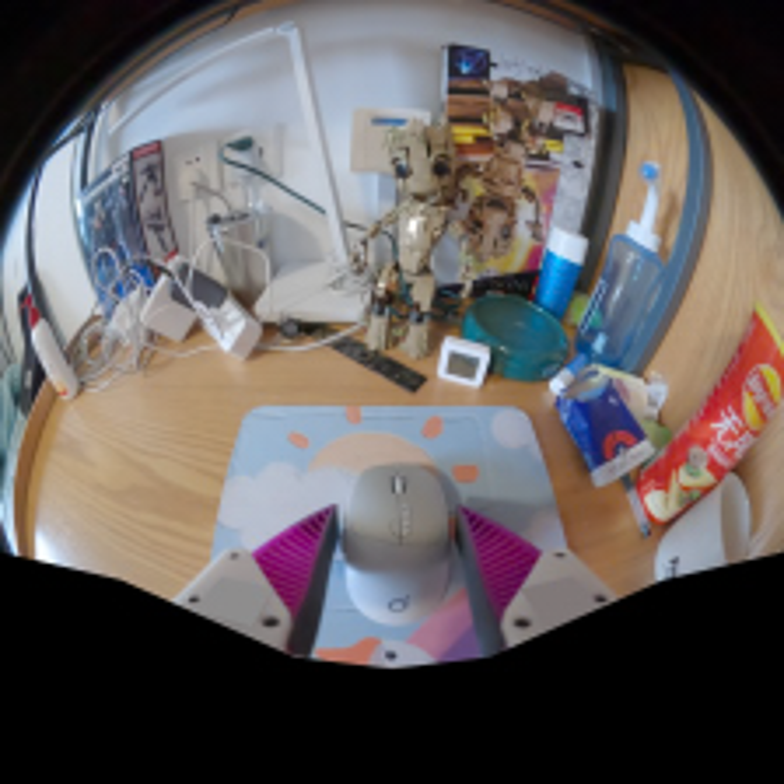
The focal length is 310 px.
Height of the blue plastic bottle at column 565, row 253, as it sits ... 12.8 cm
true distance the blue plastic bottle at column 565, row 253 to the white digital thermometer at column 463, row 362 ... 17.9 cm
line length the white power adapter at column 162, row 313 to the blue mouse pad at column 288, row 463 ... 25.8 cm
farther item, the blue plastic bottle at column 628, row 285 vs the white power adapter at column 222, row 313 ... The white power adapter
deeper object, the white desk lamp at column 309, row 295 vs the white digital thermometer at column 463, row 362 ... The white desk lamp
